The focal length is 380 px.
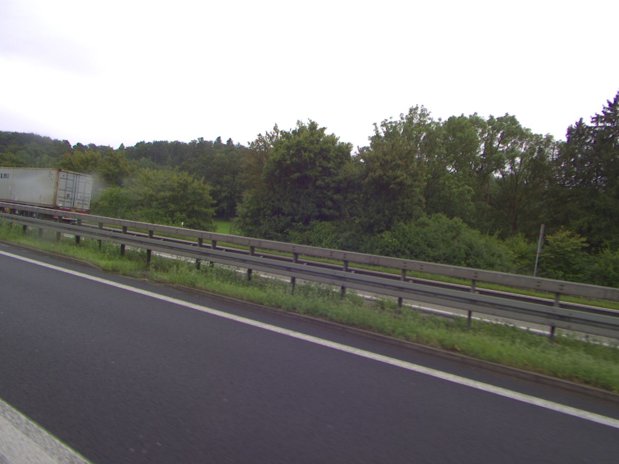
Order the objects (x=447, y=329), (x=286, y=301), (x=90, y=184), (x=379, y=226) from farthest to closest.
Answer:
(x=90, y=184)
(x=379, y=226)
(x=286, y=301)
(x=447, y=329)

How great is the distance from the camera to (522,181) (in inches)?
2145

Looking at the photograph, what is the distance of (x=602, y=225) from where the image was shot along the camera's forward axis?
1546 inches

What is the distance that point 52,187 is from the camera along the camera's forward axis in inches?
1043

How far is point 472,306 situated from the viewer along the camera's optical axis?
21.9 feet

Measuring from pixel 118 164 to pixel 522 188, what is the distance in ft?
175

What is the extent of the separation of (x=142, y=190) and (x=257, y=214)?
52.4 ft

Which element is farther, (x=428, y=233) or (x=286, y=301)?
(x=428, y=233)

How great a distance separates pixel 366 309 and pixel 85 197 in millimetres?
26342

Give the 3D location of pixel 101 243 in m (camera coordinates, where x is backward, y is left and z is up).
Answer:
(-12.27, 6.59, -0.35)

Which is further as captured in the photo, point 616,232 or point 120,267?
point 616,232

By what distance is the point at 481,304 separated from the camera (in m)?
6.69

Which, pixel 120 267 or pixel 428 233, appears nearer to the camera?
pixel 120 267

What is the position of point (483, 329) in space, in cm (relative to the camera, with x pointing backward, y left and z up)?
(-760, -352, -190)

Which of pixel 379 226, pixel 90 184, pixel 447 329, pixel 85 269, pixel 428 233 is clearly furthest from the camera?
pixel 90 184

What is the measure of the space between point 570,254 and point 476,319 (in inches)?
1054

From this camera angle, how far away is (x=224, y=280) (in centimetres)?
946

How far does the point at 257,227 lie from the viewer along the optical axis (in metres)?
31.3

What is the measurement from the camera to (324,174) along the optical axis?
29.4m

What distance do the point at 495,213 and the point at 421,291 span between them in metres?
54.4

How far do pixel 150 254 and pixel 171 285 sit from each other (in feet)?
10.3

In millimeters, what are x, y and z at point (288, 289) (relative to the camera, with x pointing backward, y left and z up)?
(-8760, 477, -1269)

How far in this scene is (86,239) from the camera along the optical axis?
14.9 metres
